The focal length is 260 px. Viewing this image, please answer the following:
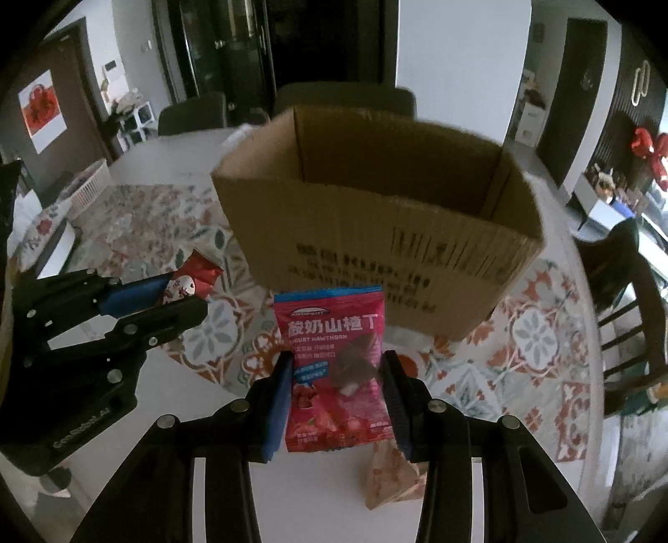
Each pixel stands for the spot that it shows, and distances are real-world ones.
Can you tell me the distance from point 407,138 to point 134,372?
28.0 cm

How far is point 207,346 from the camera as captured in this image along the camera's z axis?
9.63 inches

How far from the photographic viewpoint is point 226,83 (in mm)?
1193

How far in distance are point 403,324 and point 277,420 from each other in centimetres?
18.8

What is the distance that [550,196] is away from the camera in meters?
0.396

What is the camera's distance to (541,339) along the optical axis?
23.2cm

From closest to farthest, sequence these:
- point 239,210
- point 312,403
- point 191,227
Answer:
point 312,403, point 239,210, point 191,227

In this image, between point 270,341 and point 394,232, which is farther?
point 270,341

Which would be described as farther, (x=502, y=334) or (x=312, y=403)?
(x=502, y=334)

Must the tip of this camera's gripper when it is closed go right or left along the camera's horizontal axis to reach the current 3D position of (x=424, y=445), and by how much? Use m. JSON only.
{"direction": "right", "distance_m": 0.024}

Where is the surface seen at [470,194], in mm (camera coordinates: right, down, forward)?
(146, -103, 245)

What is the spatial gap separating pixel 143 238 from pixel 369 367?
0.447 metres

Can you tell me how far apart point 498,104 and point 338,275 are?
1304 millimetres

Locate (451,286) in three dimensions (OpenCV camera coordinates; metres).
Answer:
(0.080, -0.001, 0.169)

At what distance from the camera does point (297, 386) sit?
0.104 metres

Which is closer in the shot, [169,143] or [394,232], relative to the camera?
[394,232]

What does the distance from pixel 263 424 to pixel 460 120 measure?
1401 millimetres

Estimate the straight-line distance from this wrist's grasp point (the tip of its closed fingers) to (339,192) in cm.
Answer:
9.0

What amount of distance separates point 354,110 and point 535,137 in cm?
349.7

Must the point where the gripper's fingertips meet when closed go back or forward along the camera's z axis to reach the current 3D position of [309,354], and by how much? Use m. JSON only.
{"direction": "back", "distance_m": 0.019}

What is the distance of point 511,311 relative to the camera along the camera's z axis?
0.255 m

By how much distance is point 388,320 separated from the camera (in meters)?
0.247

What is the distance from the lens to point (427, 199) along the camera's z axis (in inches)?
10.72

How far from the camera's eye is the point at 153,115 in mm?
1309

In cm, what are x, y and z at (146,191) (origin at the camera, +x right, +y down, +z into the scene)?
(-44.7, -22.4, 44.6)

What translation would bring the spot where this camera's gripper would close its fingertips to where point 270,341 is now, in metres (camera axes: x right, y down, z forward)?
(-0.068, 0.018, 0.119)

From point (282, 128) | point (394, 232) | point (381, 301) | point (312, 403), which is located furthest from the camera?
point (282, 128)
